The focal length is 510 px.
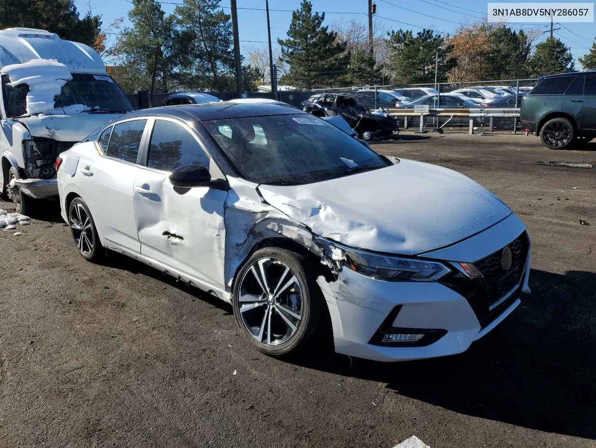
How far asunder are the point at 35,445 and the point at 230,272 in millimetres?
1553

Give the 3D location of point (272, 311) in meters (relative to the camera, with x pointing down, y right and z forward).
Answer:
(0.59, -0.17, 3.41)

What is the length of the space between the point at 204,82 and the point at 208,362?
36513 mm

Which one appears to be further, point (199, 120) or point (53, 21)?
point (53, 21)

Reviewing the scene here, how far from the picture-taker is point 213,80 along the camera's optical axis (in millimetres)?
37774

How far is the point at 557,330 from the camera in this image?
369cm

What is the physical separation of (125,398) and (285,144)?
220 centimetres

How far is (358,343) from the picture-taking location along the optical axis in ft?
9.66

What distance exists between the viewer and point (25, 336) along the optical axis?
392 cm

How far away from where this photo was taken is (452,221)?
125 inches

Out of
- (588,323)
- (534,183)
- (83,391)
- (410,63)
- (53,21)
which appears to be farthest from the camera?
(410,63)

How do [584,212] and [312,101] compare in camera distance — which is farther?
[312,101]

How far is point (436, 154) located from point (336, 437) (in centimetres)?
1201

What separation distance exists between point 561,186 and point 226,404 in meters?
7.66

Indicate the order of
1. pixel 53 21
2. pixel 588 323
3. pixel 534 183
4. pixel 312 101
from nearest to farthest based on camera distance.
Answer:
pixel 588 323 → pixel 534 183 → pixel 312 101 → pixel 53 21

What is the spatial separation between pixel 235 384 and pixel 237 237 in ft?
3.17

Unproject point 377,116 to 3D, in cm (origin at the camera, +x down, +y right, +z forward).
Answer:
(-395, 293, 1873)

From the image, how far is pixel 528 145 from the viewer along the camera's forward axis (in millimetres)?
14935

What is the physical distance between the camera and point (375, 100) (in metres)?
25.0

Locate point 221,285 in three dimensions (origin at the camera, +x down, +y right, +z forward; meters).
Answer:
(0.45, -0.57, 3.75)

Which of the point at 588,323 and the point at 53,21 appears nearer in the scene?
the point at 588,323

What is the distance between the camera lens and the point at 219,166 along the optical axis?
3741mm

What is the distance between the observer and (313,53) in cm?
4546
